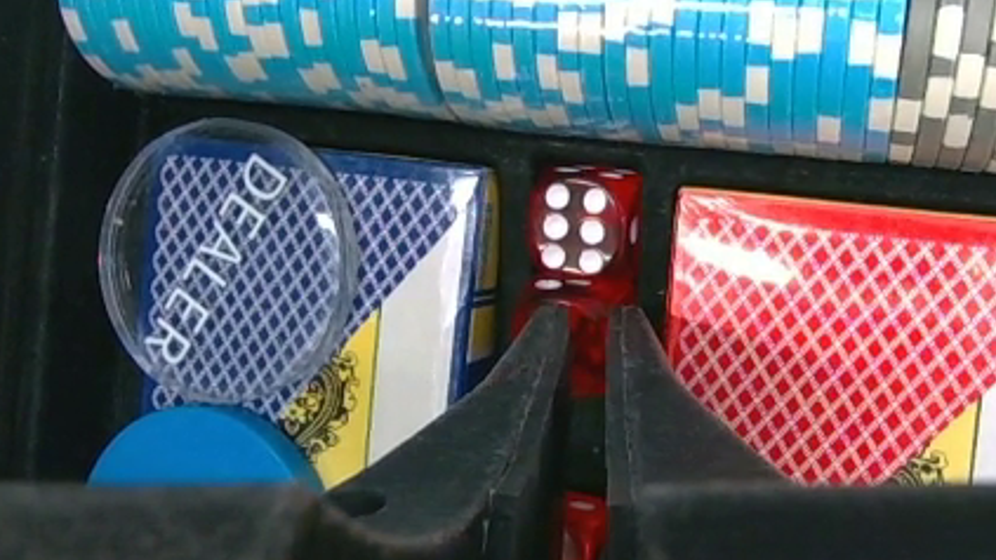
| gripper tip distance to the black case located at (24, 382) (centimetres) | 10.2 |
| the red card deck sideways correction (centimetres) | right 4.2 |
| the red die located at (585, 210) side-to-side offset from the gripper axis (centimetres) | left 0.1 |
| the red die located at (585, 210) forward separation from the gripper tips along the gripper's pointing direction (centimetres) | 1.6 |
